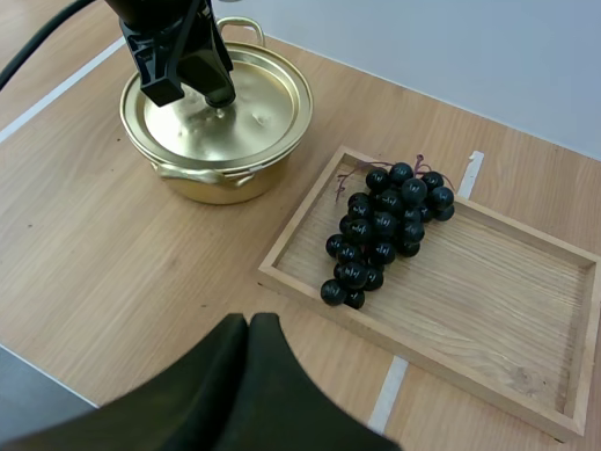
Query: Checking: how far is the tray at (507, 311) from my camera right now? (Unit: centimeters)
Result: Roughly 37.8 centimeters from the viewpoint.
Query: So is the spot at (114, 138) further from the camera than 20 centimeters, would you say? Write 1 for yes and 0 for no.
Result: 1
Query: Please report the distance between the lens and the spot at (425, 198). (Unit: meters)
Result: 0.393 meters.
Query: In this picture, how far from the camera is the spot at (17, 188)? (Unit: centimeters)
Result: Roughly 42.6 centimeters from the viewpoint.
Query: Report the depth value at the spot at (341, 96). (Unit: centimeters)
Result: The camera is 52.1 centimeters from the spot at (341, 96).
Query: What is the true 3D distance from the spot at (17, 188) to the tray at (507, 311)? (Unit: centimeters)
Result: Estimated: 46.0 centimeters.
